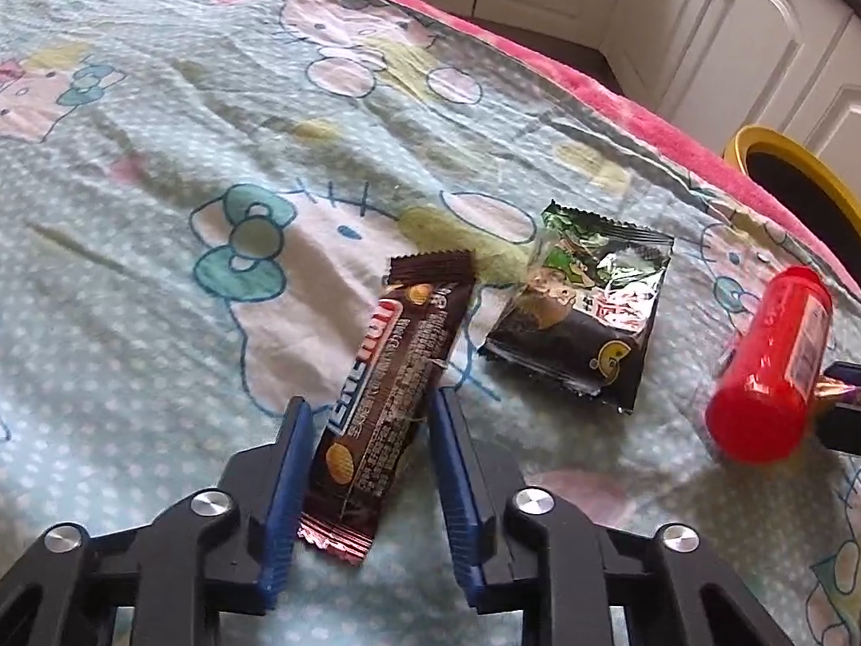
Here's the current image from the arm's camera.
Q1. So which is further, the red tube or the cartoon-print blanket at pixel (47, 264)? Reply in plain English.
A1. The cartoon-print blanket lies farther out.

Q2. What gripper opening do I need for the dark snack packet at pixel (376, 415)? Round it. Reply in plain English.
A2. My estimate is 0.02 m.

